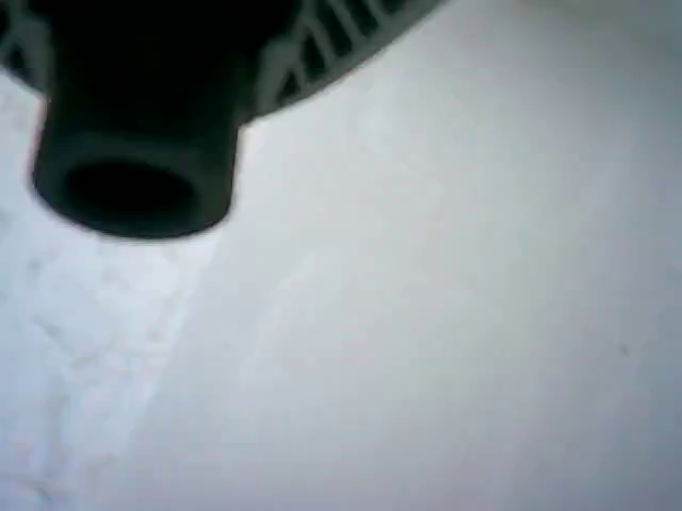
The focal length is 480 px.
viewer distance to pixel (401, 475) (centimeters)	26.4
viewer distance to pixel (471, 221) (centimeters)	23.3
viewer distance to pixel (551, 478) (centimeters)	26.9
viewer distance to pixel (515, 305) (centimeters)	24.4
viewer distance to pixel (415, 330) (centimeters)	24.5
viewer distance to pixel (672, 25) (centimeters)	21.6
